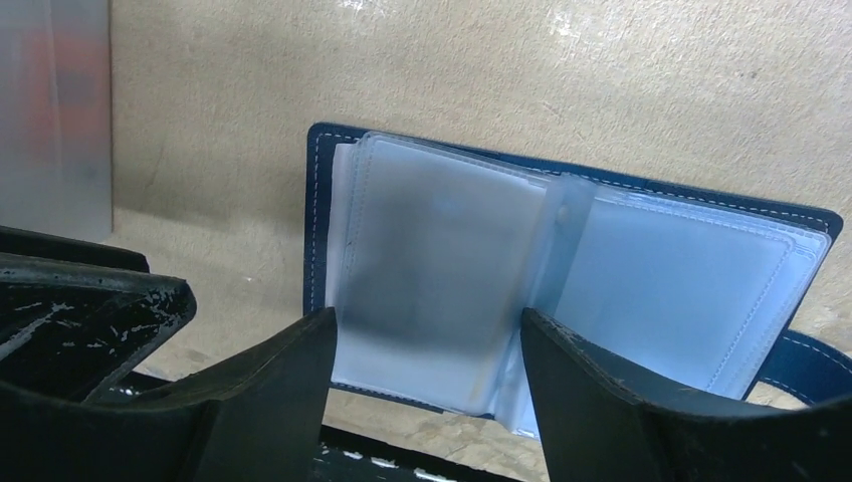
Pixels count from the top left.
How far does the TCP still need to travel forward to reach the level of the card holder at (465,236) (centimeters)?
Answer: 1.6 cm.
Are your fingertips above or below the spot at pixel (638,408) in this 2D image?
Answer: Above.
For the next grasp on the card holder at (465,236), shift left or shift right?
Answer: Right.
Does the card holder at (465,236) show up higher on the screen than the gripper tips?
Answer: Yes.
